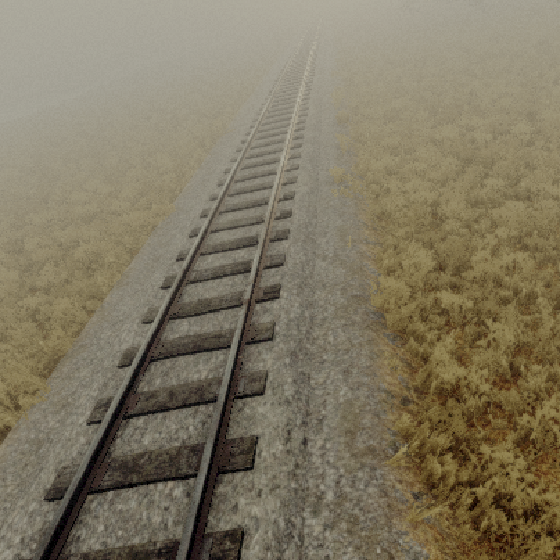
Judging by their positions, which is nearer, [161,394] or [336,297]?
[161,394]

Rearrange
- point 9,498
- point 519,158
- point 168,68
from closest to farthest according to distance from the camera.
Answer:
point 9,498, point 519,158, point 168,68

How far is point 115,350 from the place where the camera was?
7.86 meters

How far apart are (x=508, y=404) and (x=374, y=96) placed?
16629 mm

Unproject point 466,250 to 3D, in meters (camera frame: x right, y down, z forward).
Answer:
(3.42, -0.55, 7.70)

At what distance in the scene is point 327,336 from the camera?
6.72 m

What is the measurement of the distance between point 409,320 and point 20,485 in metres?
5.71

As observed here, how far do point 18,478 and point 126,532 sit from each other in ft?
7.30

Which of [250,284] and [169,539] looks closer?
[169,539]

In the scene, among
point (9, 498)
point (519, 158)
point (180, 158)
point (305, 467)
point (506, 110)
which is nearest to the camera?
point (305, 467)

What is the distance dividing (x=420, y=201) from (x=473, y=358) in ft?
16.8

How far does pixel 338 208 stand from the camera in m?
10.5

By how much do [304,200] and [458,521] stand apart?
26.8 ft

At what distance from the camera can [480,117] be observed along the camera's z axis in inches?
560

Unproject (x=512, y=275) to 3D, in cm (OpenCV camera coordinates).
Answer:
(404, -9, 721)

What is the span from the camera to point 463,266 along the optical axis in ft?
25.2

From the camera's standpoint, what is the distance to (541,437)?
15.3ft

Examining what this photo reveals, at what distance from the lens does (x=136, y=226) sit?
13385mm

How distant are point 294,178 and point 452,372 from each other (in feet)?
26.8

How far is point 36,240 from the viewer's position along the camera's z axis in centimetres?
1396

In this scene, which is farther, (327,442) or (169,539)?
(327,442)

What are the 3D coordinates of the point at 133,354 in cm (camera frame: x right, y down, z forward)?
(-226, 118, 745)
